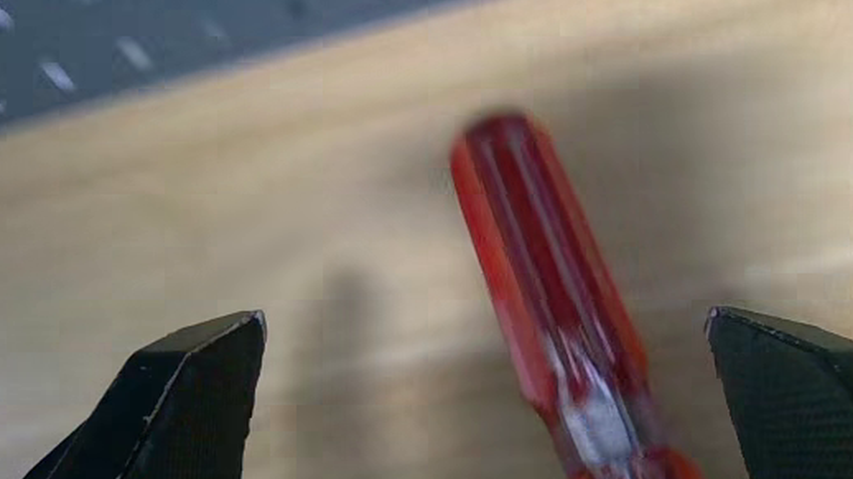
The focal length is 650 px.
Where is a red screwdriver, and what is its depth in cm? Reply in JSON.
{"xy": [560, 325], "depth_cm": 11.6}
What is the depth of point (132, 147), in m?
0.187
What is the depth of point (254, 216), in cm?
16.6
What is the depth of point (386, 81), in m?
0.175
